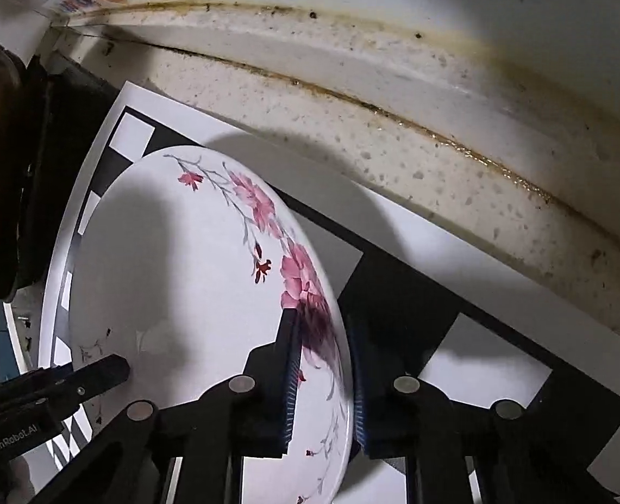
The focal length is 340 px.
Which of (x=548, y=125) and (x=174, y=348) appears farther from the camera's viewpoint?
(x=174, y=348)

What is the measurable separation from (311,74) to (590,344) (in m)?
0.151

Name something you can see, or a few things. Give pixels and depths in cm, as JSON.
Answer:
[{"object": "stained ledge", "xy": [432, 126], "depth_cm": 10.7}, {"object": "plate", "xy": [177, 273], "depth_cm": 16.9}]

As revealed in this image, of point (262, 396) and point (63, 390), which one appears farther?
point (63, 390)

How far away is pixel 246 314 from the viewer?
14.4cm

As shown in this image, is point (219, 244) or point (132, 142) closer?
point (219, 244)

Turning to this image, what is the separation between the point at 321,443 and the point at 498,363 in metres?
0.067

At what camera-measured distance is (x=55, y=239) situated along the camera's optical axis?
9.39 inches

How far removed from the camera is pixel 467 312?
0.103 meters

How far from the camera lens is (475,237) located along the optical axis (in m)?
0.104

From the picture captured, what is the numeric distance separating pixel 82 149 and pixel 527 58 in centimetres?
32.2

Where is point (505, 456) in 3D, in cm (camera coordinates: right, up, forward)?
(3.8, -4.2, 4.9)

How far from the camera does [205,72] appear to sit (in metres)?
0.180

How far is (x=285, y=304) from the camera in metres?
0.131

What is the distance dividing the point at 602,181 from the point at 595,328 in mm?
52

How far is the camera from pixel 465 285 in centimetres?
10.5

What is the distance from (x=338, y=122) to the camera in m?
0.134

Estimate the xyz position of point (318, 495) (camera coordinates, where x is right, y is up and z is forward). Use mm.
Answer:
(2, -82, 91)
